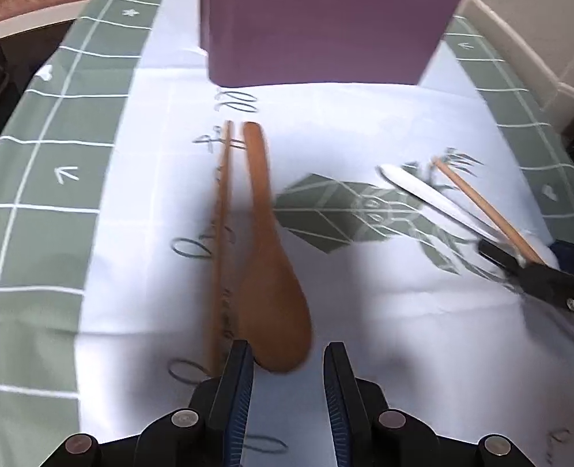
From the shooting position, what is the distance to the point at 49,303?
12.9 cm

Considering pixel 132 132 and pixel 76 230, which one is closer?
pixel 76 230

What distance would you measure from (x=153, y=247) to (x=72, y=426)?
0.09m

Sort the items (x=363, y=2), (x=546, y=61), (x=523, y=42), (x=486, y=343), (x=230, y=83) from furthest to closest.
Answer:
(x=523, y=42), (x=546, y=61), (x=230, y=83), (x=363, y=2), (x=486, y=343)

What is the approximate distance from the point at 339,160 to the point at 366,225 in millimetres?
46

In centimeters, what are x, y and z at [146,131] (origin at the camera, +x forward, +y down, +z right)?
(19.6, -6.2, -8.4)

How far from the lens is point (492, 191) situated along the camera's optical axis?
221mm

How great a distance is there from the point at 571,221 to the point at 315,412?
0.25 metres

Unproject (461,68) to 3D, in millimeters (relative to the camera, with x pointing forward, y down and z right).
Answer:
(301, -169, 176)

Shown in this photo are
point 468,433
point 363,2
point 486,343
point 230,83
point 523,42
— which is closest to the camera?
point 468,433

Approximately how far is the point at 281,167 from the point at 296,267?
0.06 metres

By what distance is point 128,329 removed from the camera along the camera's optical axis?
13.4cm

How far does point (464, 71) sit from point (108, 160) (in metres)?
0.33

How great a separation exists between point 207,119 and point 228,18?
0.213ft

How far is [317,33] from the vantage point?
0.20 metres

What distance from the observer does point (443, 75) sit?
0.29 m

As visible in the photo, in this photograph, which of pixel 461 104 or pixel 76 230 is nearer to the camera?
pixel 76 230

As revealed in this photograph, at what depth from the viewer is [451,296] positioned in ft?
0.56

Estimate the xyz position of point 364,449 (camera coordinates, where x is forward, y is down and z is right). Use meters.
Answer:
(0.065, 0.047, 0.017)

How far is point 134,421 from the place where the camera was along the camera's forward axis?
0.12m

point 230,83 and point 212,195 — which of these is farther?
point 230,83

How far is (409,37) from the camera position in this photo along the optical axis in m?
0.22

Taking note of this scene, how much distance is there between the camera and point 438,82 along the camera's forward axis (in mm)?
280
